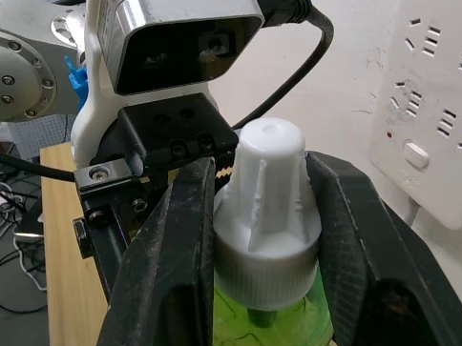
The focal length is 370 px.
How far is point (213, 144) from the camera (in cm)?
13.9
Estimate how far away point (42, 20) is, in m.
0.197
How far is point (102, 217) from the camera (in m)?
0.124
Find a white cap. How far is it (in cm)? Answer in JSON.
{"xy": [265, 213], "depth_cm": 7.9}
